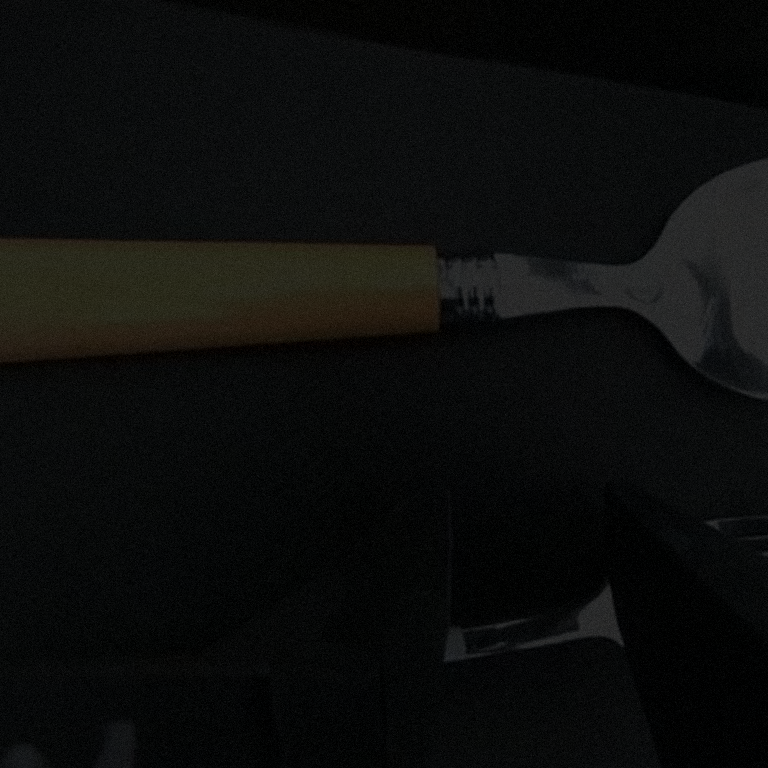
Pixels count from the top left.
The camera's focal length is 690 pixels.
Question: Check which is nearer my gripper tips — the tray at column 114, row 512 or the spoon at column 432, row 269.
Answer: spoon

